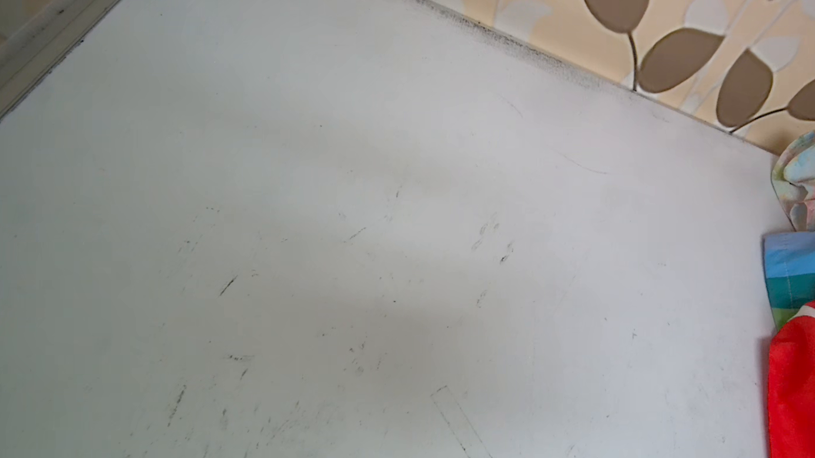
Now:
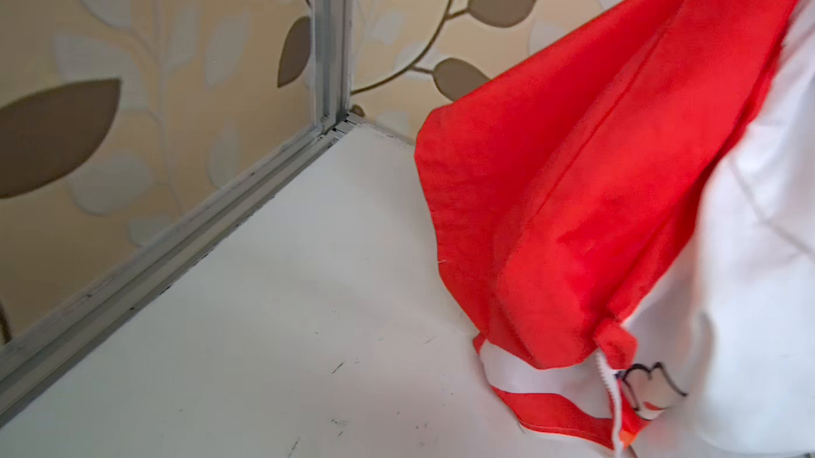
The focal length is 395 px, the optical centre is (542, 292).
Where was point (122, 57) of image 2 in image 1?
out of view
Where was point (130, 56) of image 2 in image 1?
out of view
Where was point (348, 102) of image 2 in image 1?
out of view
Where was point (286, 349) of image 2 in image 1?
[146, 270]
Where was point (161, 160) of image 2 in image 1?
out of view
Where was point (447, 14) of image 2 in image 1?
out of view
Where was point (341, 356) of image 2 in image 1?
[232, 271]
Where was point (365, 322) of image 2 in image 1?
[260, 220]
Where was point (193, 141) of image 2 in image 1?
out of view
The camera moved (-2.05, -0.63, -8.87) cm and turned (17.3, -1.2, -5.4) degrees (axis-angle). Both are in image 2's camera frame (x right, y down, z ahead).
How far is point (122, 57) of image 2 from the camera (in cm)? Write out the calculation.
Same point in image 1: out of view, so can't triangulate
Estimated depth ≈ 28.8 cm
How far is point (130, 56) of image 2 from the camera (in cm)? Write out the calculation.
Same point in image 1: out of view, so can't triangulate
Estimated depth ≈ 29.3 cm
